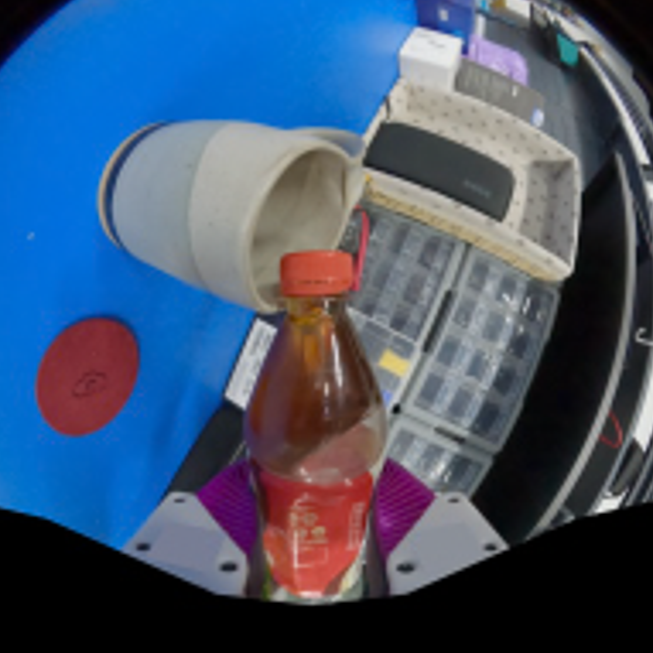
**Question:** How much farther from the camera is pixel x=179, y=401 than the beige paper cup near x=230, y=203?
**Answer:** 0.172 metres

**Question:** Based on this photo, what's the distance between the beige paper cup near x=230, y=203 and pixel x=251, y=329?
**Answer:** 0.260 metres

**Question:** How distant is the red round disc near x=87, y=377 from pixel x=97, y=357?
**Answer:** 0.015 metres

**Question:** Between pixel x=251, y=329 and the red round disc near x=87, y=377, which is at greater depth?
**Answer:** Pixel x=251, y=329

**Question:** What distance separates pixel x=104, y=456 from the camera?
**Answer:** 0.166 metres

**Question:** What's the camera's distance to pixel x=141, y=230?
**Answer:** 0.096 metres

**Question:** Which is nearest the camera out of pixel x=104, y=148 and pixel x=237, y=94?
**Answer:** Pixel x=104, y=148

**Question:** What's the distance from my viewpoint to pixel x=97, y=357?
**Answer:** 0.142 metres

